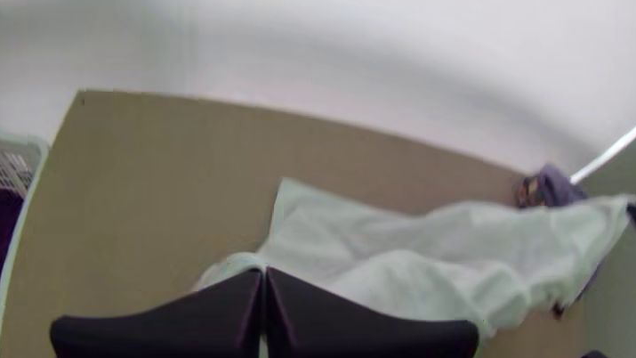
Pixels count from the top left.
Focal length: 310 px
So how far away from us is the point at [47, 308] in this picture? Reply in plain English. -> The camera is 9.9 inches from the point at [47, 308].
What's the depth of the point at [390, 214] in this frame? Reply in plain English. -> It's 18.0 inches away.
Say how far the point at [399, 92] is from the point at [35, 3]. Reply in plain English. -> My estimate is 25.6 inches.
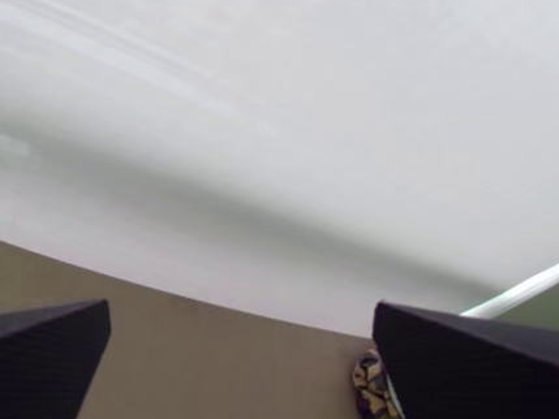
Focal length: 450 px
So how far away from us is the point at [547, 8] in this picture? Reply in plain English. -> The camera is 14.3 inches from the point at [547, 8].
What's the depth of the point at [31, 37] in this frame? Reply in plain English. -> It's 12.2 inches away.
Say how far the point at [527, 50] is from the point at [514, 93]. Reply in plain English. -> My estimate is 2.5 inches.
